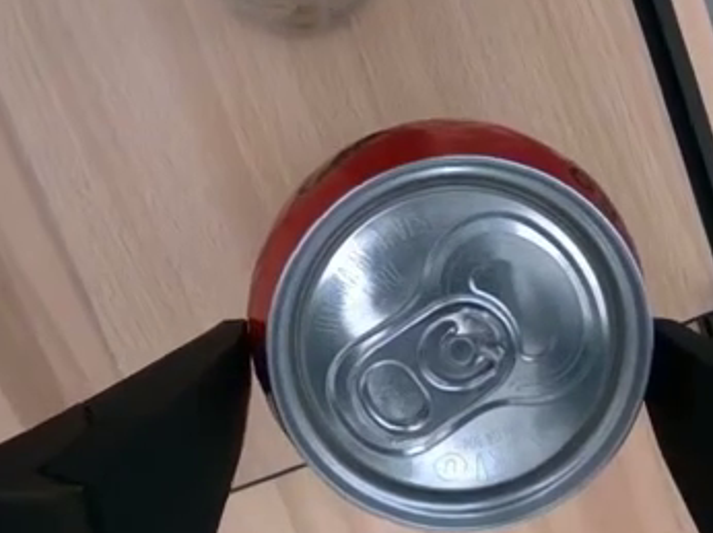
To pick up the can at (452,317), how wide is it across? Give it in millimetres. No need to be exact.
It's about 56 mm across.
